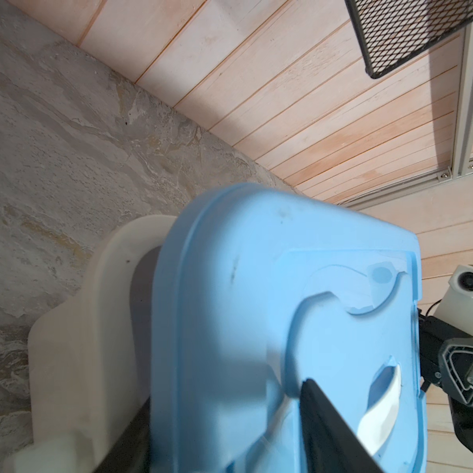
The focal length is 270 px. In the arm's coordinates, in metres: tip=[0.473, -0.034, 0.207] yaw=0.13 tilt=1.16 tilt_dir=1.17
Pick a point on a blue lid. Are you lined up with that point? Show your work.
Blue lid: pixel (286, 296)
Spot straight below the gripper: (233, 397)
Gap right in the picture: about 0.000 m
Gap up in the picture: about 0.029 m
Picture right, in the arm's axes = (cos(yaw), sin(yaw)) = (cos(0.13), sin(0.13)) = (0.992, 0.130)
Picture up, in the arm's axes = (-sin(yaw), cos(yaw)) = (-0.130, 0.992)
Move = gap right * picture right + gap up * picture up = 0.000 * (0.992, 0.130) + 0.029 * (-0.130, 0.992) = (-0.004, 0.029) m
Goal = tip + move = (0.473, -0.034) + (-0.004, 0.029) = (0.469, -0.005) m
Length of the move = sqrt((-0.004)^2 + 0.029^2) = 0.029 m
Lined up (within 0.02 m)? 0.029 >= 0.02, so no
